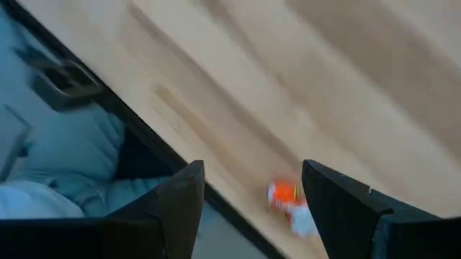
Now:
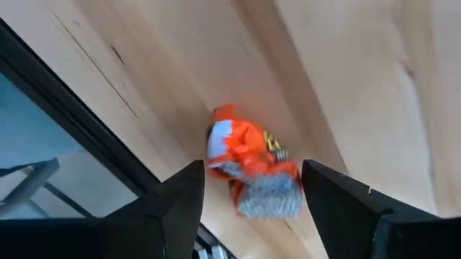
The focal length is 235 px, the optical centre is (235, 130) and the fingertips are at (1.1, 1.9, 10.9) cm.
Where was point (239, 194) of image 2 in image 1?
[288, 220]
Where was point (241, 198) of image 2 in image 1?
[289, 221]
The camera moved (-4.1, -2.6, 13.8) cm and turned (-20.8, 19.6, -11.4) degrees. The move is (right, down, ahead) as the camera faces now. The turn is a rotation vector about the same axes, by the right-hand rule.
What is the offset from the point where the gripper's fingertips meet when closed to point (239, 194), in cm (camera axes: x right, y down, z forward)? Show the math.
In image 1: (288, 220)
Lens distortion: small
Without the rotation = (288, 220) rotated by (20.8, -19.6, 11.4) degrees = (196, 130)
Disparity in y = 130 - 194 = -64 px
Pixels from centre = 130 - 130 = 0 px
Depth = (focal length * move down - pixels from centre * move ahead) / disparity = (235 * (-2.6) - 0 * 13.8) / (-64) = (-611 - 0) / (-64) = -611 / (-64) = 9.5 cm
Right of the camera = (x - centre x) * depth / focal length = (239 - 235) * 9.5 / 235 = 0.2 cm
Down from the camera = (y - centre y) * depth / focal length = (194 - 130) * 9.5 / 235 = 2.6 cm
Offset = (right, down, depth) - fingertips = (0.2, 2.6, 9.5) - (1.1, 1.9, 10.9) = (-0.9, 0.7, -1.4) cm
Between the fingers? yes
